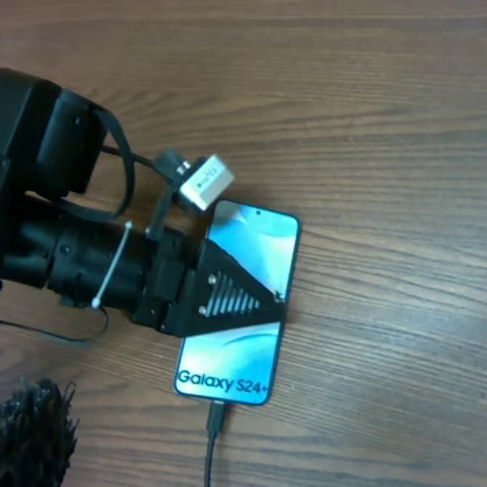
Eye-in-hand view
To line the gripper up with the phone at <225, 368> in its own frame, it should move 58 mm left and 165 mm down.
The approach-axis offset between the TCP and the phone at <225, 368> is 208 mm.
